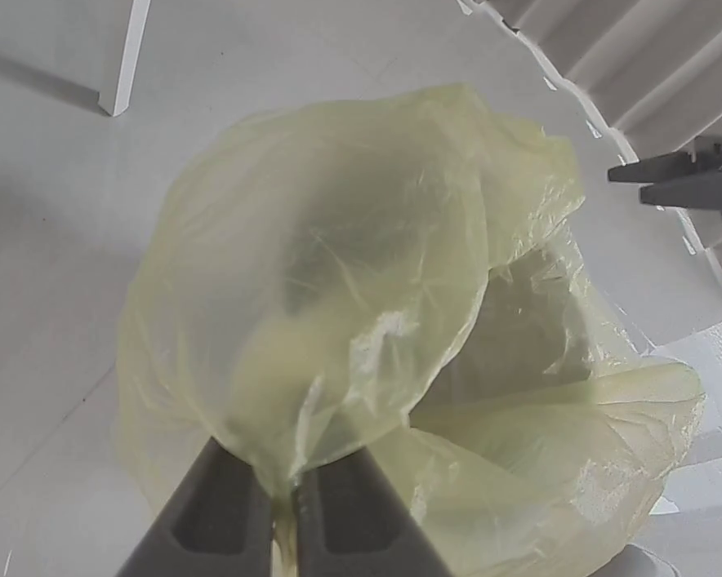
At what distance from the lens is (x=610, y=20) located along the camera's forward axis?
987mm

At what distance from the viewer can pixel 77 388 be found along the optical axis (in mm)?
309

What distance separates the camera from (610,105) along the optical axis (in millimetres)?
1190

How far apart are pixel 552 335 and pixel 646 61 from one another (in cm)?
129.1

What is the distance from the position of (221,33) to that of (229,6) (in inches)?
3.03

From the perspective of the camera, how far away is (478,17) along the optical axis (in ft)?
3.557

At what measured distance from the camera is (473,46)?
96.0 centimetres

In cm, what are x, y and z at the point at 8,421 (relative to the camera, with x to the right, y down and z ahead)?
(-26.7, 12.6, 26.9)

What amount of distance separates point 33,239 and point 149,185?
132mm

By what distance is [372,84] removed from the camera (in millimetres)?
663

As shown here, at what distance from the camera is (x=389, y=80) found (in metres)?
0.696

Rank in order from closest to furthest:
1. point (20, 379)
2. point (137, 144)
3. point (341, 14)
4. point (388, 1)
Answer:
point (20, 379)
point (137, 144)
point (341, 14)
point (388, 1)

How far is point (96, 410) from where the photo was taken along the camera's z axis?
1.029ft

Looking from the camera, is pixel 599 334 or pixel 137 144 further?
pixel 137 144

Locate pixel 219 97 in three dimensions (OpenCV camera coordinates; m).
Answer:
(-0.178, -0.240, 0.479)

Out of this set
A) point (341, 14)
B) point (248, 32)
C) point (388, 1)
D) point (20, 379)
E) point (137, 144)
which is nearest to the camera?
point (20, 379)

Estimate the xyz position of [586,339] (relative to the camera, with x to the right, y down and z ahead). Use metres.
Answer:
(0.128, 0.034, 0.240)

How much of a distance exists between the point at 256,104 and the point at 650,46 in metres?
1.221

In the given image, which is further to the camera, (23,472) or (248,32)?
(248,32)

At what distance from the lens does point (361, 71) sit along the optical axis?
0.661 meters

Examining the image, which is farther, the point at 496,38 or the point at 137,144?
the point at 496,38

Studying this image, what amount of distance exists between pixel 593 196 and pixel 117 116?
1.039 meters

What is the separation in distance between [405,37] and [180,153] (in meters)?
0.608
